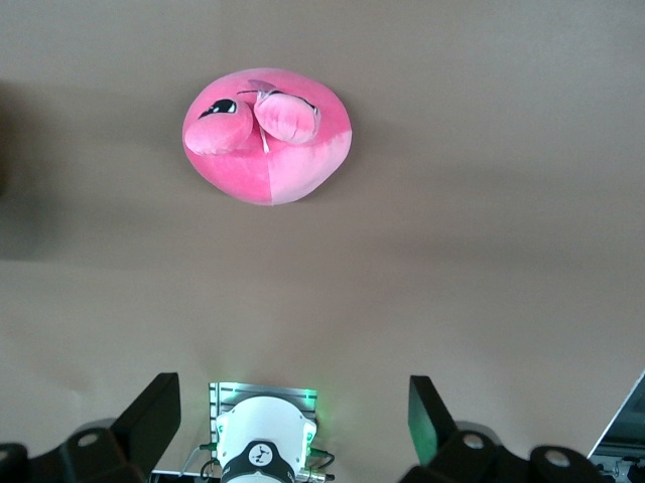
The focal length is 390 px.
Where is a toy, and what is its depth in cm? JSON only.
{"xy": [267, 131], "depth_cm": 33.8}
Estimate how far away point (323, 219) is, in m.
0.562
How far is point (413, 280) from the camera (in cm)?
60.6
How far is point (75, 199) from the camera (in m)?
0.546
